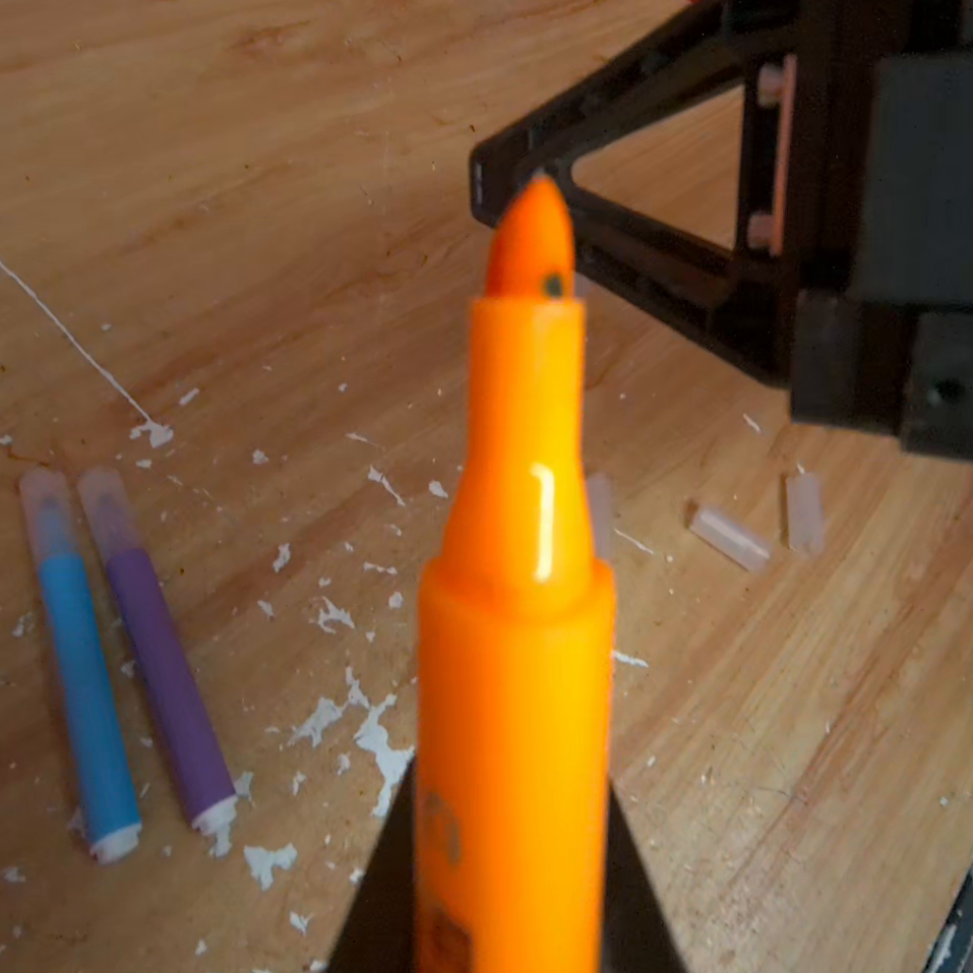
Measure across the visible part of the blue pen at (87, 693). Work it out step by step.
Actual size ≈ 13.4 cm
Edge pixels: (44, 470), (119, 857)
Size in pixels = √((119 − 44)² + (857 − 470)²) = 394 px
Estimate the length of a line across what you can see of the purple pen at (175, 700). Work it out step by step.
Actual size ≈ 13.4 cm
Edge pixels: (98, 469), (219, 830)
Size in pixels = √((219 − 98)² + (830 − 469)²) = 381 px
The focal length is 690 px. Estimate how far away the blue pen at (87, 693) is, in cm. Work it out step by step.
Depth = focal length × actual size / size in pixels = 690 × 13.4 / 394 = 23.5 cm
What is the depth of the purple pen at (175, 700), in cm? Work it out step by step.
Depth = focal length × actual size / size in pixels = 690 × 13.4 / 381 = 24.3 cm
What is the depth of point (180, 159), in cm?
38.1
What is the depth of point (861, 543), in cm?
35.1
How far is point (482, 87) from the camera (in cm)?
47.2
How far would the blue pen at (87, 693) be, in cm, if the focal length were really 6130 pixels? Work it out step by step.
Depth = focal length × actual size / size in pixels = 6130 × 13.4 / 394 = 208.5 cm
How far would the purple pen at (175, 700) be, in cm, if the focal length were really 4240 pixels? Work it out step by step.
Depth = focal length × actual size / size in pixels = 4240 × 13.4 / 381 = 149.1 cm
